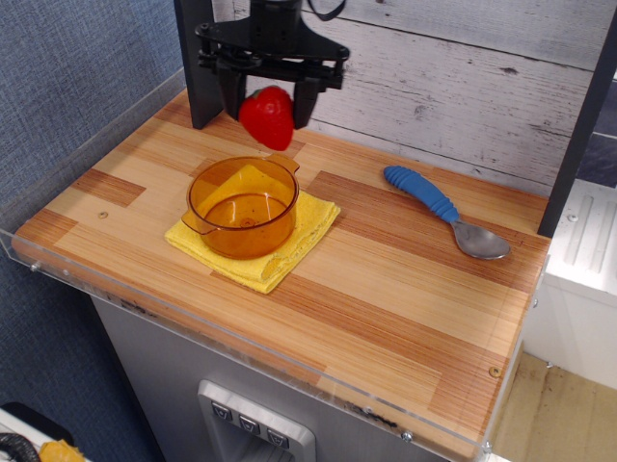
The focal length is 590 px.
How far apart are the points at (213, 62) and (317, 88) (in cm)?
7.4
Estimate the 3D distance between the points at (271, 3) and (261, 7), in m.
0.015
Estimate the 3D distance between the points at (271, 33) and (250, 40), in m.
0.017
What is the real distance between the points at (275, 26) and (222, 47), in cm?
4.9
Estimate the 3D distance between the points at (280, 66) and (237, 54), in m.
0.031
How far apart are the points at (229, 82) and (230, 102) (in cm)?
1.9
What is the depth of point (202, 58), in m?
0.401
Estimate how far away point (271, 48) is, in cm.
37.9
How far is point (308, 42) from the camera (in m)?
0.390
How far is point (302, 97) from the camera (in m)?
0.405
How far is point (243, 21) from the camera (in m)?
0.397
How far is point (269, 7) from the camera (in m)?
0.354
